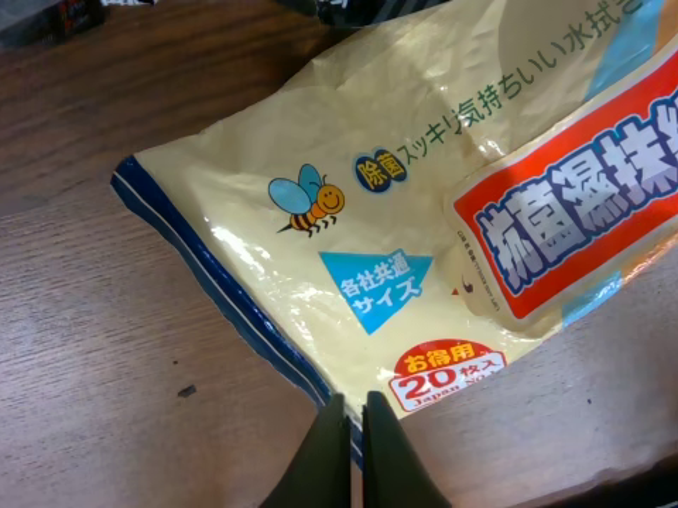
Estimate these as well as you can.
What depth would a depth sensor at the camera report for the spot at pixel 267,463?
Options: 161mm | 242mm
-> 242mm
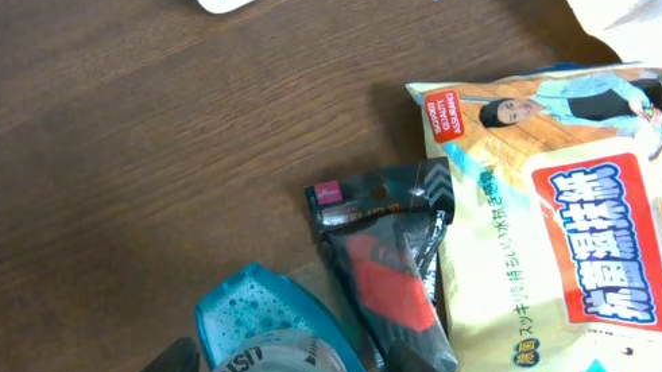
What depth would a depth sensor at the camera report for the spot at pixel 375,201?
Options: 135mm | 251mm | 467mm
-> 251mm
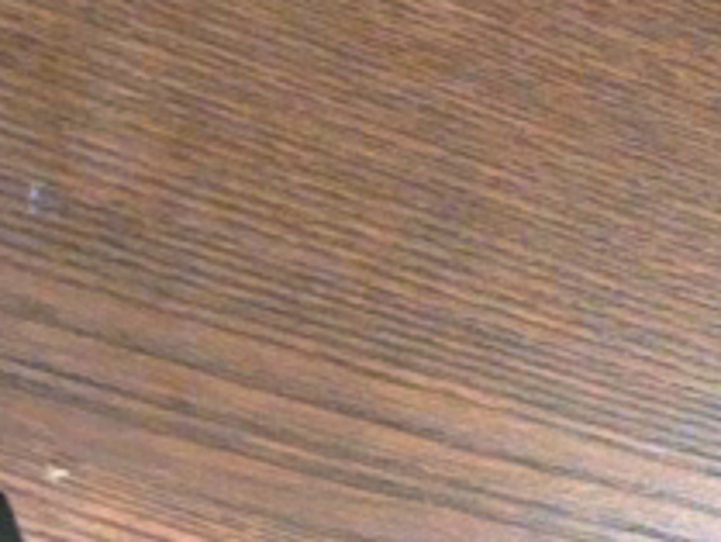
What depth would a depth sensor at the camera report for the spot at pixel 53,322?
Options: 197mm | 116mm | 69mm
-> 197mm
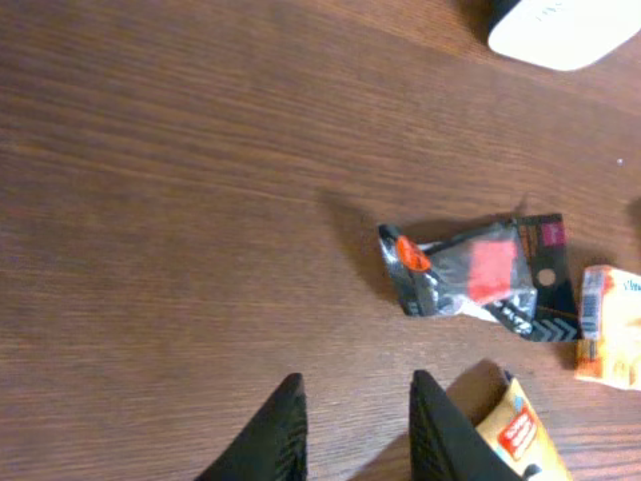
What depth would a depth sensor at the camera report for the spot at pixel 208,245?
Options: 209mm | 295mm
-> 209mm
